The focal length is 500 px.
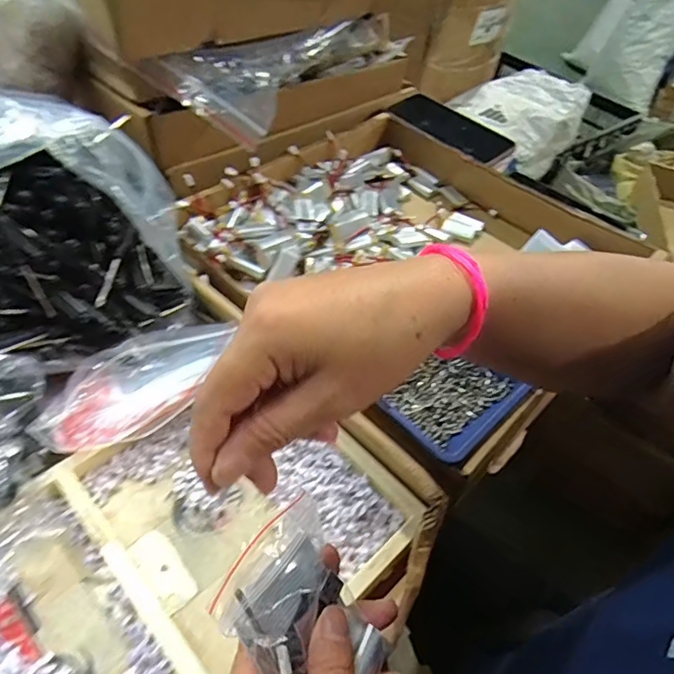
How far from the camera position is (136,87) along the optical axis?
49.2 cm

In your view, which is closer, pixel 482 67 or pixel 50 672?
pixel 50 672

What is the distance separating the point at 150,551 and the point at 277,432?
18.5 centimetres

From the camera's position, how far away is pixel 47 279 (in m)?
0.38

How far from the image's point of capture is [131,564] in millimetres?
302

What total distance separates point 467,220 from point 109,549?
18.61 inches

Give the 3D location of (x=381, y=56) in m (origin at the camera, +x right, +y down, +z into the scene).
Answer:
(0.060, -0.379, 0.674)

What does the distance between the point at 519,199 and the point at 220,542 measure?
1.543ft

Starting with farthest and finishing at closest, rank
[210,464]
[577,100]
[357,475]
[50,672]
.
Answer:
[577,100] → [357,475] → [50,672] → [210,464]

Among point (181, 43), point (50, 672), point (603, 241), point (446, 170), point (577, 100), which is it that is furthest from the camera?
point (577, 100)

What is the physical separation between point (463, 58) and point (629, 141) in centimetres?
61.0

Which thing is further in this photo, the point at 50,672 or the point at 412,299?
the point at 50,672

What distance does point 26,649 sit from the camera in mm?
279

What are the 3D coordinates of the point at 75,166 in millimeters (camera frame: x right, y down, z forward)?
(-186, -121, 353)

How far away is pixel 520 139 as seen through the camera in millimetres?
1266

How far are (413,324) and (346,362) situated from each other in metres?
0.03

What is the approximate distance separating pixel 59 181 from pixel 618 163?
1.46 metres

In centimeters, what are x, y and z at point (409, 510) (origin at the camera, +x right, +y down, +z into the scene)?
(4.8, 11.6, 33.1)

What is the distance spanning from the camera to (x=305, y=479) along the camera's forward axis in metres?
0.35

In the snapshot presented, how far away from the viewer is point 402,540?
31.5 cm

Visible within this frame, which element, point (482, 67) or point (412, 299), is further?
point (482, 67)

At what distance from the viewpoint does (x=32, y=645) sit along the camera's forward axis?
28.2 centimetres

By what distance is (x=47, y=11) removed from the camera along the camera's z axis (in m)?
0.47
